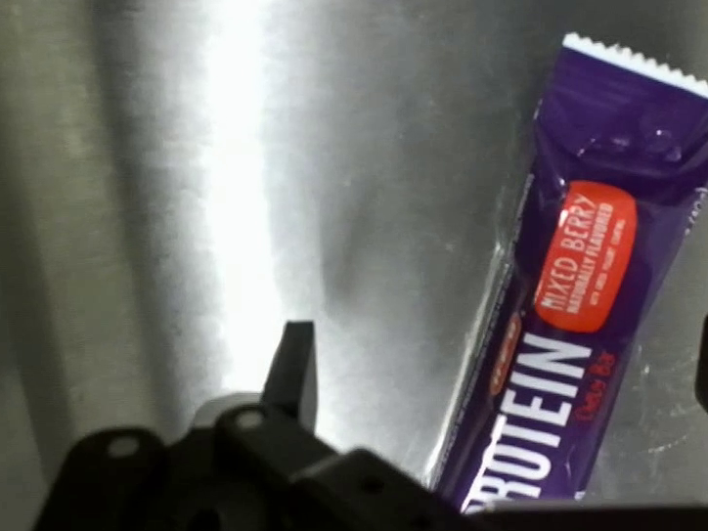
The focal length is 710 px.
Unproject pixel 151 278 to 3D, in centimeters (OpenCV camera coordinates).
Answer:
(-5.3, 0.3, 18.7)

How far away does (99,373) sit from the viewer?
18.8cm

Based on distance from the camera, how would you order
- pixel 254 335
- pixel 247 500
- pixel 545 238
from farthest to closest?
pixel 254 335 → pixel 545 238 → pixel 247 500

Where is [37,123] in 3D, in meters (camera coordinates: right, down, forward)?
(-0.074, -0.033, 0.170)

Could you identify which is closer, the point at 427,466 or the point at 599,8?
the point at 599,8

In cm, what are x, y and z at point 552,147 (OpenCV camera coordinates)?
(4.7, -2.8, 16.7)

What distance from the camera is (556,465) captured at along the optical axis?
18.0 cm

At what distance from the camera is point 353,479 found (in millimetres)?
92

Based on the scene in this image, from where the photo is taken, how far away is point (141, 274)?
0.610 feet

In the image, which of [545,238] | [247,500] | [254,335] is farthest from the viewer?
[254,335]

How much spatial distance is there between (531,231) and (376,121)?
47 mm

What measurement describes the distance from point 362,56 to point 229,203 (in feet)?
0.164

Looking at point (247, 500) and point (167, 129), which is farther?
point (167, 129)

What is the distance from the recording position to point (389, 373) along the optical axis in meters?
0.196

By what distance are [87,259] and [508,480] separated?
0.397ft

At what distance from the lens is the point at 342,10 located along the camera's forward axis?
0.172m

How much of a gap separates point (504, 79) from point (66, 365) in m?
0.132

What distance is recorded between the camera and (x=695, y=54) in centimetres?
17.6

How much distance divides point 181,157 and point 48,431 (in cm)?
7.6

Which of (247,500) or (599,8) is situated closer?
(247,500)

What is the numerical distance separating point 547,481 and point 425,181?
8.3cm

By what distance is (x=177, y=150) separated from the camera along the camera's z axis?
0.180 metres

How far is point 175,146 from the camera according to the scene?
7.06 inches
